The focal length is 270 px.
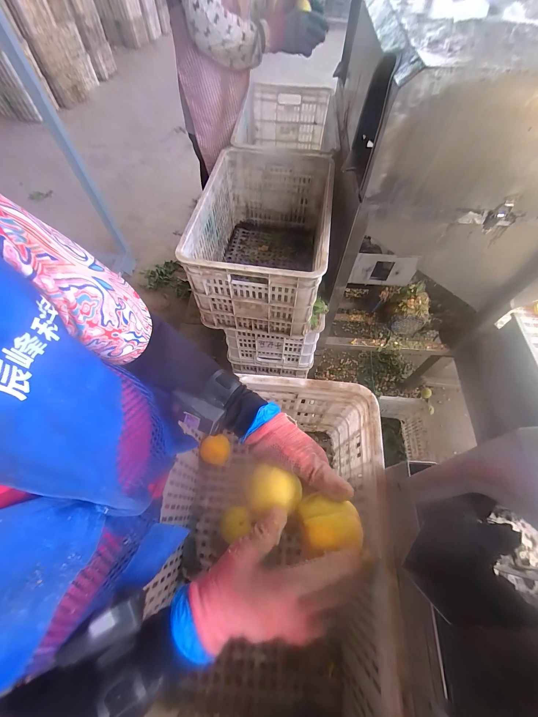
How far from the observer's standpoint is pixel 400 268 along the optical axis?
840mm

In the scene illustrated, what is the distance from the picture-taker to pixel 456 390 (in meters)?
1.516

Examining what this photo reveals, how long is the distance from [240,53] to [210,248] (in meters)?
0.678

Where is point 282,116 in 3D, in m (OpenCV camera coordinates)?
(0.059, -1.071, 1.209)

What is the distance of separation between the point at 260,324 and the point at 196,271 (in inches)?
10.29

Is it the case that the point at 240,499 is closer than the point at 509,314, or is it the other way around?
the point at 240,499

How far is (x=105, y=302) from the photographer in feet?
0.843

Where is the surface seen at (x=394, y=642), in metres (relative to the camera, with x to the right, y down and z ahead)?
(0.149, 0.338, 0.325)

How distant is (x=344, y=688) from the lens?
1.519 feet

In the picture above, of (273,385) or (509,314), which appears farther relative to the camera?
(509,314)

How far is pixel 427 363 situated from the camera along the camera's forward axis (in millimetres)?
1468

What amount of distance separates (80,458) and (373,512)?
38.0 centimetres

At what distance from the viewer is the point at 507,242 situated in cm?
76.6

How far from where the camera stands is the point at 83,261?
246 mm

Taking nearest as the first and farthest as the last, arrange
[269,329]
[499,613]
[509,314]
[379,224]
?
[499,613] < [379,224] < [269,329] < [509,314]

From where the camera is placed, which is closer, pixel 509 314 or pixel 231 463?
pixel 231 463

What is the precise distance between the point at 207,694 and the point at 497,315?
1275 mm

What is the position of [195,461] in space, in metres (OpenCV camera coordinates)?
(-0.164, 0.229, 0.608)

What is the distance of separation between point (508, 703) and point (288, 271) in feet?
2.141

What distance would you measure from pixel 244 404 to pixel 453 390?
1595mm

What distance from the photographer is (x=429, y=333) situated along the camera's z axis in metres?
1.237

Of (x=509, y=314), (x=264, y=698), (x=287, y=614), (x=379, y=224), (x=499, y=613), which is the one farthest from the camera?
(x=509, y=314)

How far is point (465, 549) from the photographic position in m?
0.313
